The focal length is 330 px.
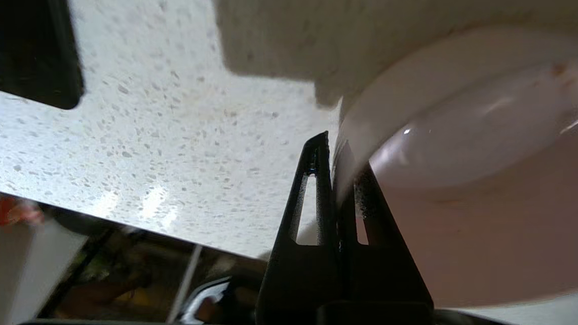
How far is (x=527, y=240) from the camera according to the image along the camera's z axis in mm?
154

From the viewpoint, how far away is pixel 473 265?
0.526ft

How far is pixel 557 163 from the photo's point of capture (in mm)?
150

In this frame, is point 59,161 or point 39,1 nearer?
point 39,1

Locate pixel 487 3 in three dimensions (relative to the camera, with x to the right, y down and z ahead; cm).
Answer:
(7.2, -5.8, 11.7)

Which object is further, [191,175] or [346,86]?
[191,175]

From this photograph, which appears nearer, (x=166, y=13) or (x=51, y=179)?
(x=166, y=13)

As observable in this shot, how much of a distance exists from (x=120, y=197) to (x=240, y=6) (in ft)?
0.482

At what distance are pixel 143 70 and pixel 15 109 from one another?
78 mm

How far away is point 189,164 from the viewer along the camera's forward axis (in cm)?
18.6

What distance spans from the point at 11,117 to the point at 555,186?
0.900 ft

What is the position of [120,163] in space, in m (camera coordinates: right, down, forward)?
(-0.096, 0.000, 0.190)

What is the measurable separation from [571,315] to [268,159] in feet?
0.935

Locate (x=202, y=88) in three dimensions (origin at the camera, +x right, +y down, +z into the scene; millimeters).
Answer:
(-40, -34, 153)

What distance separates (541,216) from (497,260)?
29 mm

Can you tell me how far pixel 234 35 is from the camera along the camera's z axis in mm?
134

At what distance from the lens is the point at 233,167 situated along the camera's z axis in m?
0.184

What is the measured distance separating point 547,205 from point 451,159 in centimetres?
4.8

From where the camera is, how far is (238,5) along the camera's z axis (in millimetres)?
125

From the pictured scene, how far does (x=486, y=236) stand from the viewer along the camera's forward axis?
0.165 meters

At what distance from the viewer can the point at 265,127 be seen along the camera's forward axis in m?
0.164
